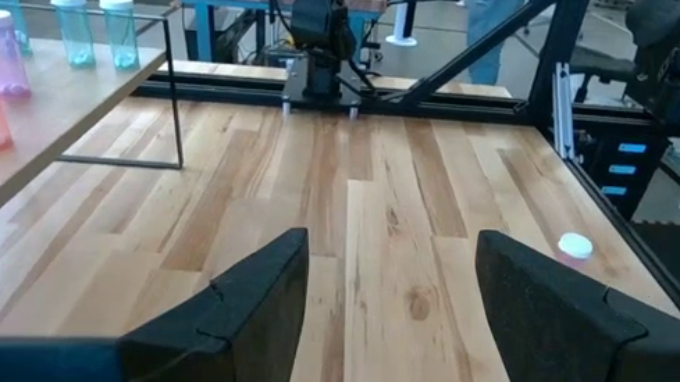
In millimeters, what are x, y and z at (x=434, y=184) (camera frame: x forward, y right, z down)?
(574, 122, -9)

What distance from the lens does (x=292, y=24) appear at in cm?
67.9

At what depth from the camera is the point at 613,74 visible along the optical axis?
1.984 metres

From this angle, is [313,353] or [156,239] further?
[156,239]

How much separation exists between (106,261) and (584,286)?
0.439m

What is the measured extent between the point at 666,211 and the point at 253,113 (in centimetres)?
218.9

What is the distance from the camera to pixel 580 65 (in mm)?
1985

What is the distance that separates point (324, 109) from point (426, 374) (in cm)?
47.8

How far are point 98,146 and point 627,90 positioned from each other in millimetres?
2393

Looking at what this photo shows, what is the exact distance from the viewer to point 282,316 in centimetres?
8.0

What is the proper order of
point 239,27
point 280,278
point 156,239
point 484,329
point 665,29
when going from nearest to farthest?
point 280,278, point 484,329, point 156,239, point 665,29, point 239,27

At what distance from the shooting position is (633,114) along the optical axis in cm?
75.3

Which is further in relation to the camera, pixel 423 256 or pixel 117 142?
pixel 117 142

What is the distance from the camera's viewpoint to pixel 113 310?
1.257 ft

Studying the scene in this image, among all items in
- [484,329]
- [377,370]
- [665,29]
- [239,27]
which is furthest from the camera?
[239,27]

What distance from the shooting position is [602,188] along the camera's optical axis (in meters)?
0.785

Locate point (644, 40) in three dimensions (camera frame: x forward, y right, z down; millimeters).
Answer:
(1990, 1421, -699)

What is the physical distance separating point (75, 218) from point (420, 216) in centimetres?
36.7

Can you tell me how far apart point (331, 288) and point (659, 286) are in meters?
0.330

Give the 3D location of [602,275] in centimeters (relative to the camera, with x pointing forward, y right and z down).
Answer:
(45.0, 27.0, 8.7)

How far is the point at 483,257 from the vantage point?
0.331 feet

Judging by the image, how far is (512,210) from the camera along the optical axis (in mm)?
534

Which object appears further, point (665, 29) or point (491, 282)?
point (665, 29)
